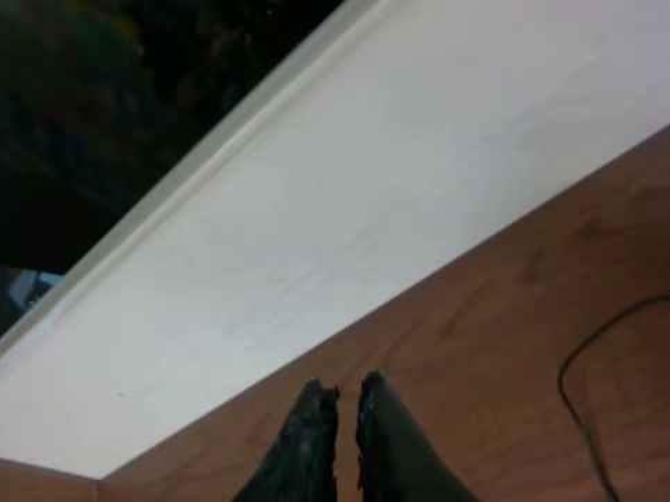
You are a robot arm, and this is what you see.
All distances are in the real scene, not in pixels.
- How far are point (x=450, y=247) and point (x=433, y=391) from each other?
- Around 20.6 centimetres, point to point.
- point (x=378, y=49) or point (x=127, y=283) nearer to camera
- Point (x=378, y=49) is nearer the lens.
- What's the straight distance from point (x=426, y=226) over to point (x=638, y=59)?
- Straight line: 30.8 centimetres.
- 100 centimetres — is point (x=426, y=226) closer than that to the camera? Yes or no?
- Yes.
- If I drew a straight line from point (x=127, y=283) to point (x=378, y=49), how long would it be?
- About 45.2 centimetres.
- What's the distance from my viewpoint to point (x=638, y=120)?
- Roughly 56.2 centimetres from the viewpoint.
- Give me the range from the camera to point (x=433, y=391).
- Looks like 59.9 centimetres.
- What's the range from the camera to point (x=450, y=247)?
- 66.8 centimetres.
